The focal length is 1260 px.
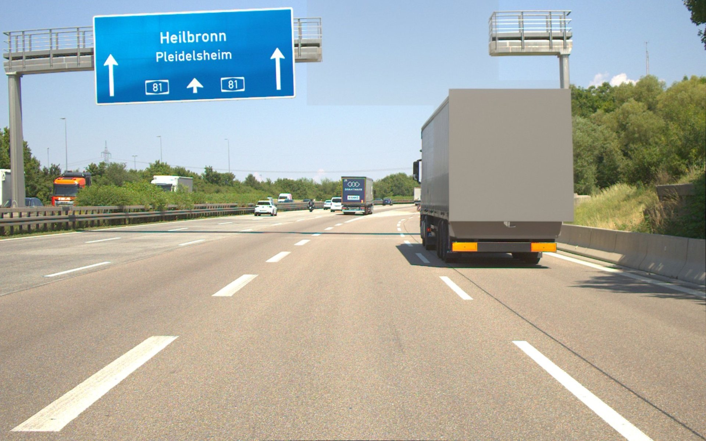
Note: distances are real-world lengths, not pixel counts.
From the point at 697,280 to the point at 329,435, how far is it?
57.9ft

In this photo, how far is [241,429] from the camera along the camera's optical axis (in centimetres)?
851

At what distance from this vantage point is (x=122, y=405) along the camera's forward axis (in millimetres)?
9380

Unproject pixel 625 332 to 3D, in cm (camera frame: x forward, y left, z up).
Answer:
(1494, -326, -136)

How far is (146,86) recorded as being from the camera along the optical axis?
5669 centimetres

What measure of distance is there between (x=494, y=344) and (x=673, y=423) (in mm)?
4790

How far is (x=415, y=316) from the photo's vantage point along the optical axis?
16.8 meters

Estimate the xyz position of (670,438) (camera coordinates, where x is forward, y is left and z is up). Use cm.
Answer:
(829, -211, -145)

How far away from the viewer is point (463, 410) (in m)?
9.30

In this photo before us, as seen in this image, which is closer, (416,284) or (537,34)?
(416,284)

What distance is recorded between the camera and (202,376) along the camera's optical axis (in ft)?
36.0

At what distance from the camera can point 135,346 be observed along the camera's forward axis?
13191 mm

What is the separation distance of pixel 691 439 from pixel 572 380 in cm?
271

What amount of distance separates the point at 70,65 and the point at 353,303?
1620 inches

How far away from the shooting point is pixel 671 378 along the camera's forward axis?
11049mm

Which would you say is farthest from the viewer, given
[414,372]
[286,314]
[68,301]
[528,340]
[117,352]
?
[68,301]

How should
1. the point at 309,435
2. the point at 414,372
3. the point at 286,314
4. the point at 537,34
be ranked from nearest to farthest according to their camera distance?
the point at 309,435
the point at 414,372
the point at 286,314
the point at 537,34

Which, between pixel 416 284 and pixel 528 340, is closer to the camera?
pixel 528 340

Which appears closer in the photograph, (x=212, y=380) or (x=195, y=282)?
(x=212, y=380)

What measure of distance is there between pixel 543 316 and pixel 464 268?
11.3m

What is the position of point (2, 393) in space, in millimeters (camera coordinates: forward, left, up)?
(9883, 2729, -1382)

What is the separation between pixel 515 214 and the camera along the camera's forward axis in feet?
91.4

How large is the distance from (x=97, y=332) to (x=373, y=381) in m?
4.85
